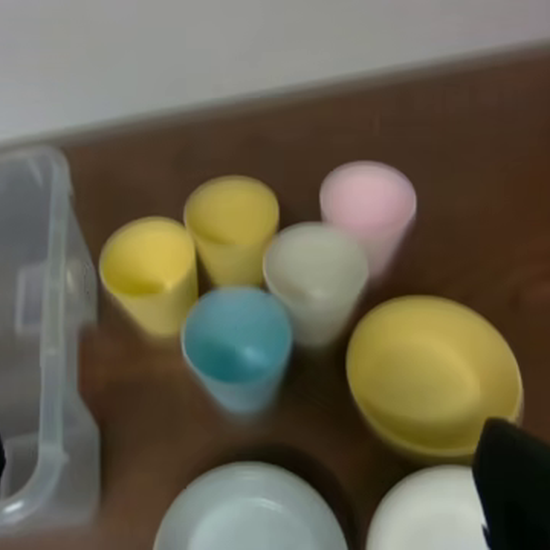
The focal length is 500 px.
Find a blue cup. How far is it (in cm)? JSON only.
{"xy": [237, 333], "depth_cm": 37.7}
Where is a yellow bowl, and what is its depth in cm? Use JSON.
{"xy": [434, 373], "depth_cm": 39.5}
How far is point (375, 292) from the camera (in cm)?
44.2
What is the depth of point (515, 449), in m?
0.082
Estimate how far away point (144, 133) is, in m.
0.597
